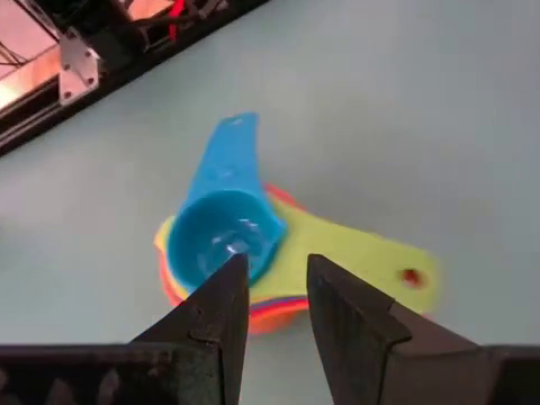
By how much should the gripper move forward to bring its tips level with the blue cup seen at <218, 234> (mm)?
approximately 90 millimetres

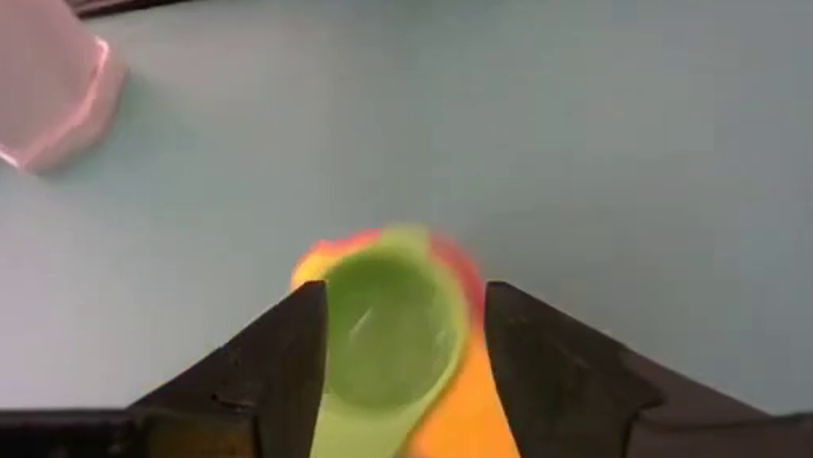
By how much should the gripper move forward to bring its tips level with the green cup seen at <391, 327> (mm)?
approximately 83 millimetres

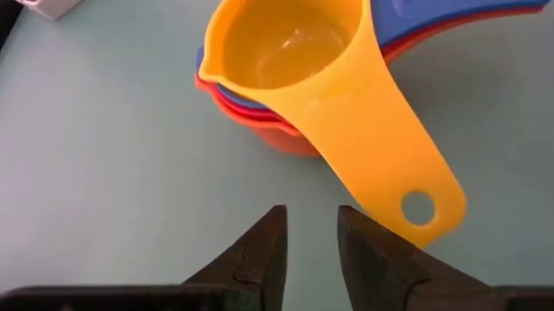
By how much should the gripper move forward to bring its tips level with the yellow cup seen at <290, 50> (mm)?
approximately 80 millimetres

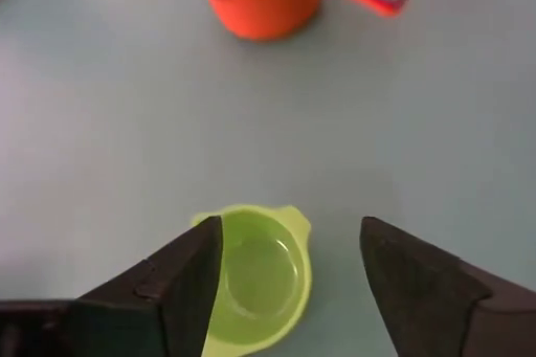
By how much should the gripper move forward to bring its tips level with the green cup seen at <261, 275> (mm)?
approximately 57 millimetres

